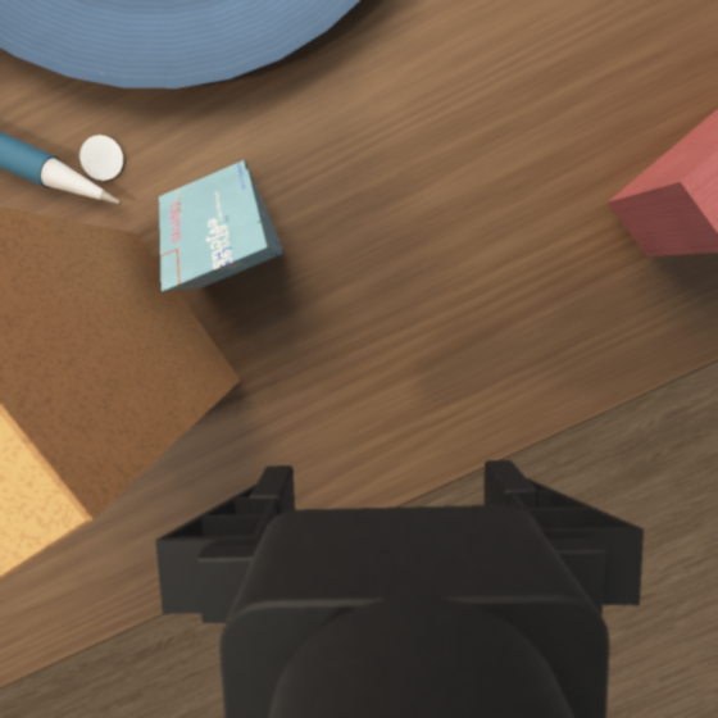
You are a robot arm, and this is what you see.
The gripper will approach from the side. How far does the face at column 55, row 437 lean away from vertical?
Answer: about 0°
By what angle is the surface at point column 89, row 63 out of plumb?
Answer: about 82°
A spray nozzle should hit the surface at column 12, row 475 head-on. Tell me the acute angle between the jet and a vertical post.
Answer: about 0°
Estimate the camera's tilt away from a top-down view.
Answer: about 10°
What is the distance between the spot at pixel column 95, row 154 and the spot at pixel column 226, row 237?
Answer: about 3.2 inches
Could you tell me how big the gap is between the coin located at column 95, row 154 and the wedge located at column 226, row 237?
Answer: about 0.7 inches
